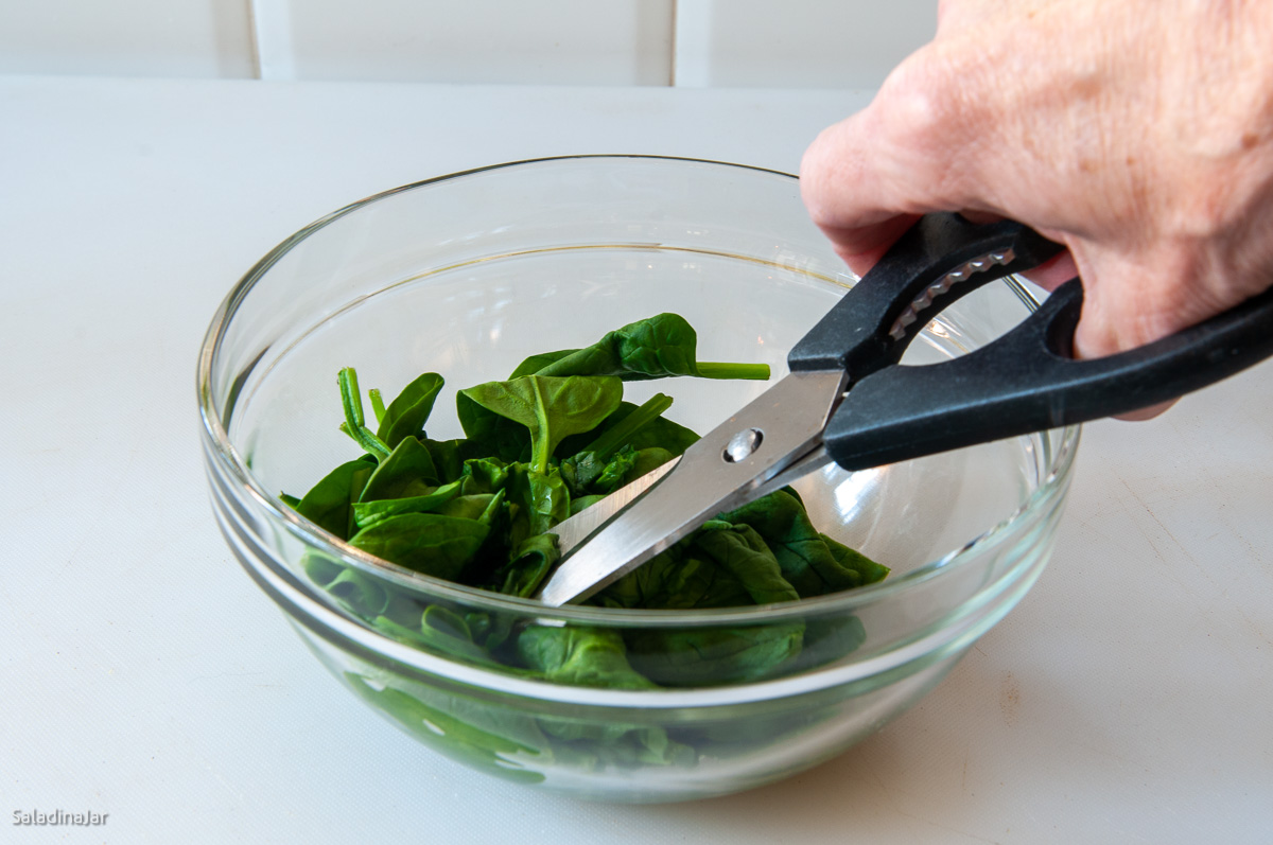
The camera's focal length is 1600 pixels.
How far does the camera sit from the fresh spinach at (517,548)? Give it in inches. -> Depth: 15.8 in.
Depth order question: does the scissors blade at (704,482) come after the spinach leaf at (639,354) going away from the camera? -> no
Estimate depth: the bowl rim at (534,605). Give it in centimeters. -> Estimated at 31.7 cm.
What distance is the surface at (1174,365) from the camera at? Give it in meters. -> It's about 0.308 m away.
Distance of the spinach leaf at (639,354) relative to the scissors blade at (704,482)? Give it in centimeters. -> About 11.2 cm apart.
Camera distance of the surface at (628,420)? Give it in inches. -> 18.5 in from the camera.
